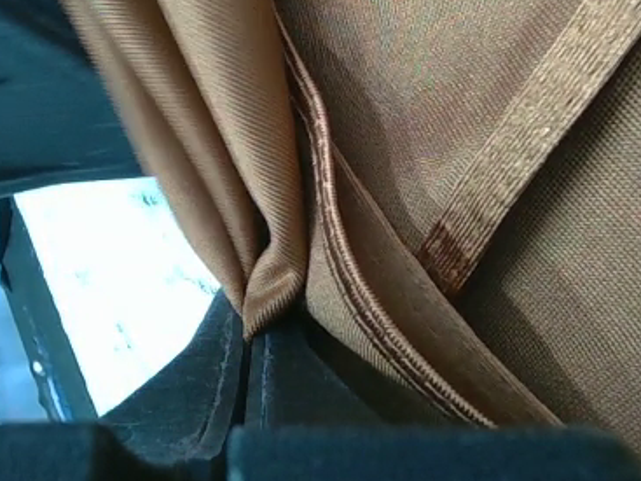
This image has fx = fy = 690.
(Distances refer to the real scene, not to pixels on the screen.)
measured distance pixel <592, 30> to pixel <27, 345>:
19 in
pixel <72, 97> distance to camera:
5 in
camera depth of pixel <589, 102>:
3 in
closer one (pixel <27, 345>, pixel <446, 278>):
pixel <446, 278>
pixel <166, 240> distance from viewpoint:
8 in
